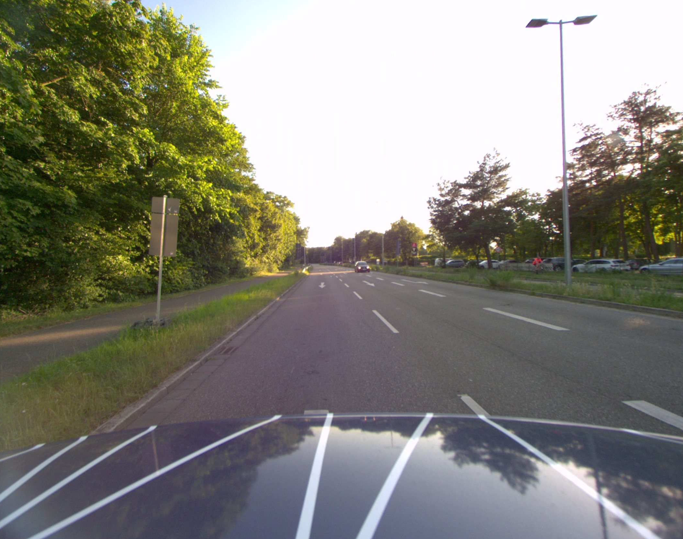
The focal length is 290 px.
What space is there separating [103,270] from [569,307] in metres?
15.5

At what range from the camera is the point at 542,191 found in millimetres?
54324

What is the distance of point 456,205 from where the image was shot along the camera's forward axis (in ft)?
135

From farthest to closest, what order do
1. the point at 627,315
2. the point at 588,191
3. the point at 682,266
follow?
the point at 588,191 → the point at 682,266 → the point at 627,315

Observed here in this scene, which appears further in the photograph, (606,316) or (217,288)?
(217,288)

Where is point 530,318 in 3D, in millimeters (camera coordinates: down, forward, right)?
(1310, 8082, 5029)

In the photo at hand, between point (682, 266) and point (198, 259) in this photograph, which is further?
point (682, 266)

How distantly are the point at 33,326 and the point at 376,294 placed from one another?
12.0m

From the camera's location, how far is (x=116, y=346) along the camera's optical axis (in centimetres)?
492

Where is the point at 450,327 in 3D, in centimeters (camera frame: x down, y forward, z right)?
(141, 735, 266)

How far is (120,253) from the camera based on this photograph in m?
10.4

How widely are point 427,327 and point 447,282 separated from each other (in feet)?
42.7

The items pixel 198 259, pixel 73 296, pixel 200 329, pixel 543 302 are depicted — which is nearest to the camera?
pixel 200 329

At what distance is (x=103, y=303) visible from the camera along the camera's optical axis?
1045 cm

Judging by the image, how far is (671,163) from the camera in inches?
1305

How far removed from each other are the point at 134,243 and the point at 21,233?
4.82 metres

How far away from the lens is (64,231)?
850 centimetres

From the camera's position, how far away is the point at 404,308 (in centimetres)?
1034

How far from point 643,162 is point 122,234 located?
47.1m

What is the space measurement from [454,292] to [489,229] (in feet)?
80.1

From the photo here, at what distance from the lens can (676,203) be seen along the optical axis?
3103 cm

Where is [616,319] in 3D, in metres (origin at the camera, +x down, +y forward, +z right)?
(1.27, 7.73, 6.91)

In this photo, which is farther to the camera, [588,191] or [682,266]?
[588,191]
